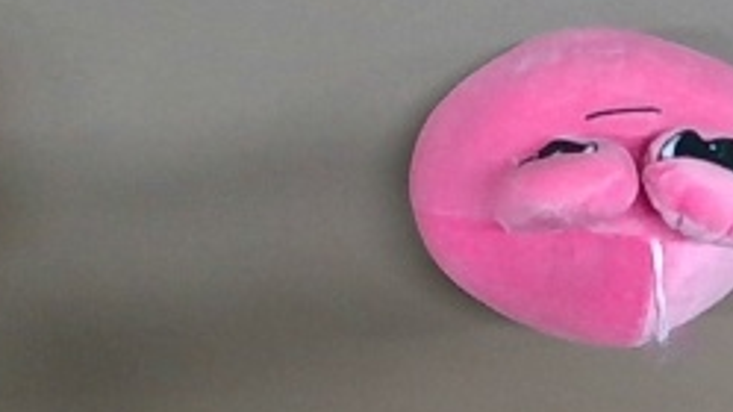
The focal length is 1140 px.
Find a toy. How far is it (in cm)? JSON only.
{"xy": [602, 183], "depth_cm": 45.0}
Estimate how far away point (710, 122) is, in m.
0.52
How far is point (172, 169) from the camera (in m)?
0.66
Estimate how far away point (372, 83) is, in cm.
63.9
